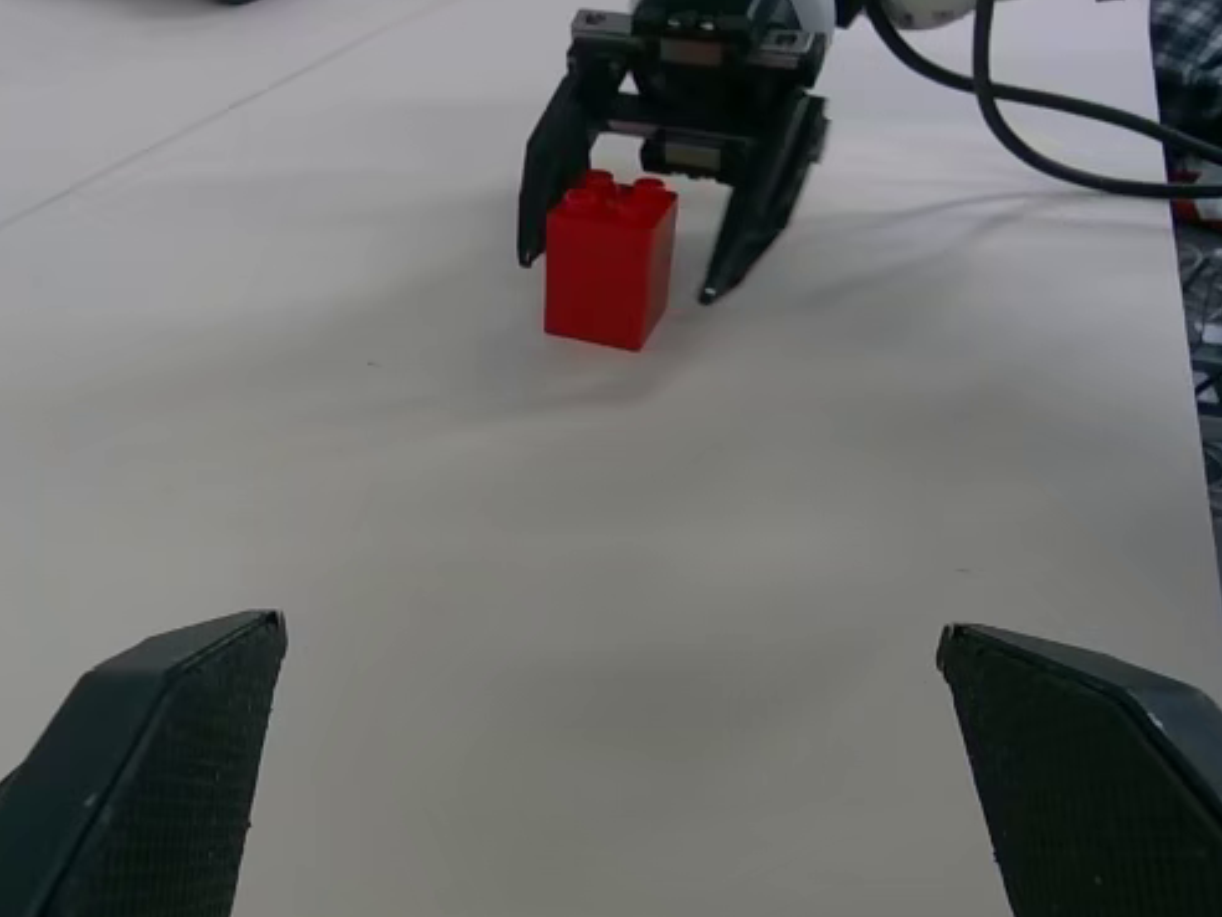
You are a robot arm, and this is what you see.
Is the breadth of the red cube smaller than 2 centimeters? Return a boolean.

false

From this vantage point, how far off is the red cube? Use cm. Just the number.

27.6

